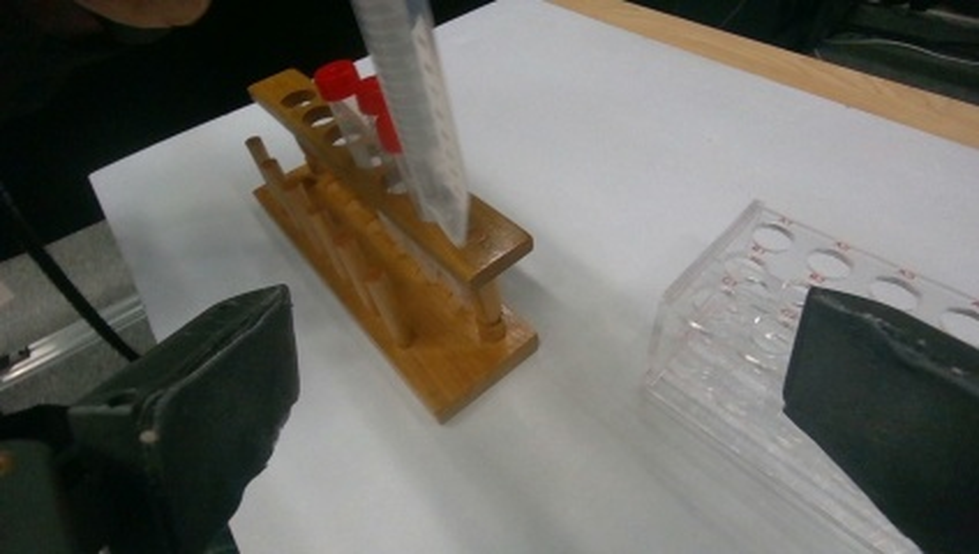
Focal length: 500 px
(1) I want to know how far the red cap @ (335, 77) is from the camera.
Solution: about 23.0 cm
